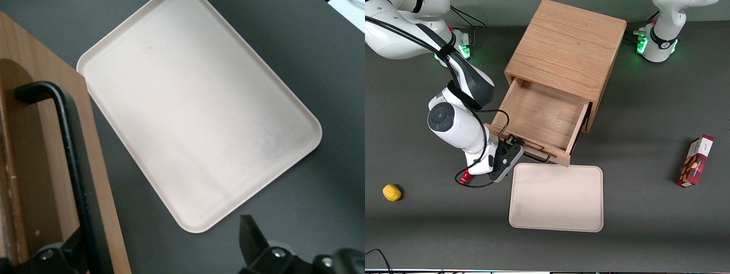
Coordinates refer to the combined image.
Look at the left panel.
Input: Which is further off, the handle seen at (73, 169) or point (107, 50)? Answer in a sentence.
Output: Of the handle seen at (73, 169) and point (107, 50), the one sitting further away is point (107, 50).
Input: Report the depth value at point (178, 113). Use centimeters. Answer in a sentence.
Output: Point (178, 113) appears at a camera distance of 40.8 cm.
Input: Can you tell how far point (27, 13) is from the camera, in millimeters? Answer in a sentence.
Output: Point (27, 13) lies at roughly 487 mm from the camera.
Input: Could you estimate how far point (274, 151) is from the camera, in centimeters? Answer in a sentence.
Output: Relative to the camera, point (274, 151) sits at a depth of 37.3 cm.
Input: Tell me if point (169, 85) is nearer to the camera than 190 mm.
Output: no
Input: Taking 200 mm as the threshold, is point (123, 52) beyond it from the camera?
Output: yes
